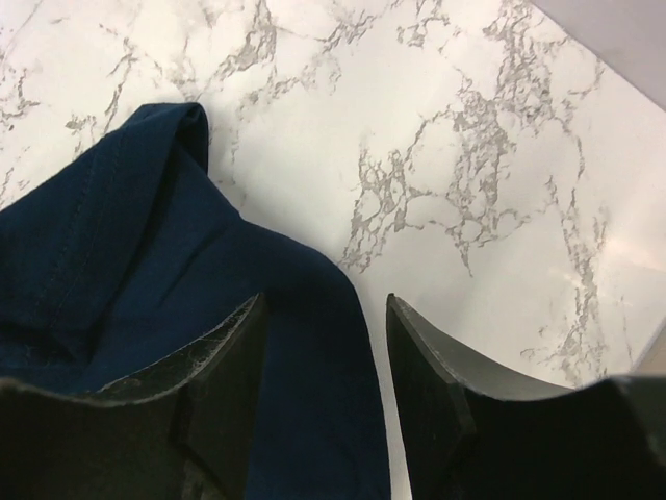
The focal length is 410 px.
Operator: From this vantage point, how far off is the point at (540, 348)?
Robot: 17.6 cm
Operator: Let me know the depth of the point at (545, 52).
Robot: 17.4 cm
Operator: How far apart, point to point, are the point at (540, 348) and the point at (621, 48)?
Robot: 13.0 cm
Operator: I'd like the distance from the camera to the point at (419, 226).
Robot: 16.9 cm
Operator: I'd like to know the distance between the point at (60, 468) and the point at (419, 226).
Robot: 14.6 cm
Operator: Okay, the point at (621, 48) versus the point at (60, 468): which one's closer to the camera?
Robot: the point at (60, 468)
